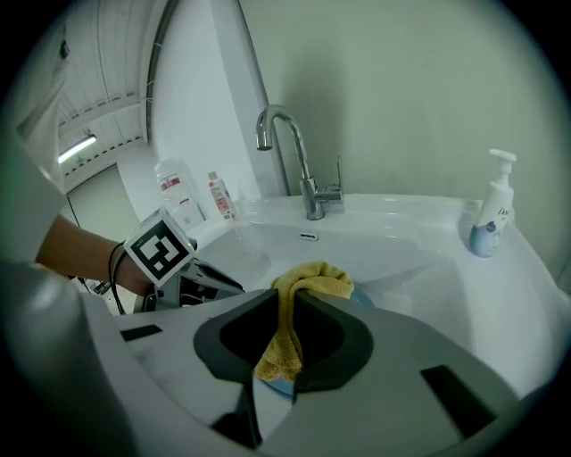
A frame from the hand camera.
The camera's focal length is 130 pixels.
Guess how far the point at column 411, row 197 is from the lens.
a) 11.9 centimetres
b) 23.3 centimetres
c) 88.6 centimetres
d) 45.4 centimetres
b
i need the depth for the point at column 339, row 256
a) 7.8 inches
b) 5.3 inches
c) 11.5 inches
c
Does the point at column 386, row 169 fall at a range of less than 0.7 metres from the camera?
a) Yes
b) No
a
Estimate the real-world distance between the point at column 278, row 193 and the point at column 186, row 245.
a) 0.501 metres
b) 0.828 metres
a
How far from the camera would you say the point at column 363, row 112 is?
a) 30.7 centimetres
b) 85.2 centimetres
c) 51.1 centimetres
a
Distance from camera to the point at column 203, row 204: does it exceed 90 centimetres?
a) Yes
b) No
a
